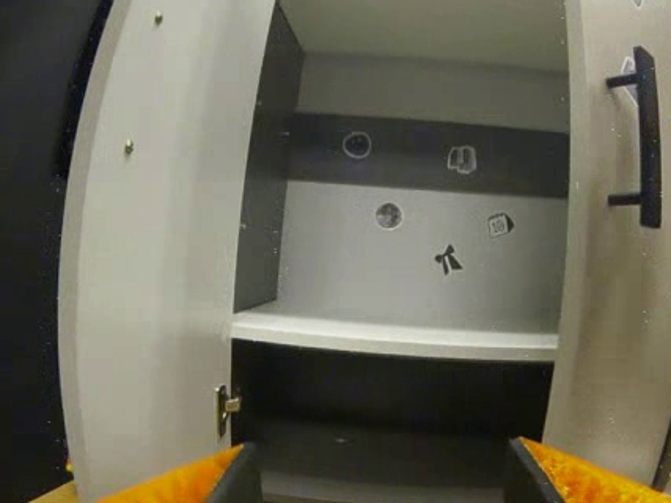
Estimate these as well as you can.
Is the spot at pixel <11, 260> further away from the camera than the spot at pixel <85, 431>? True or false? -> true
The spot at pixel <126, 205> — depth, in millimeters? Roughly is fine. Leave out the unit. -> 278
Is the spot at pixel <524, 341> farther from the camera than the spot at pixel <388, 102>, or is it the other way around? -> spot at pixel <388, 102>
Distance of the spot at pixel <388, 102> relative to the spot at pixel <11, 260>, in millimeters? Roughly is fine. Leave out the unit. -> 793
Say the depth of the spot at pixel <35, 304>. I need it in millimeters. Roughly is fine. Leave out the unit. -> 932
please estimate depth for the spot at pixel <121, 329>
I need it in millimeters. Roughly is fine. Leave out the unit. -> 280
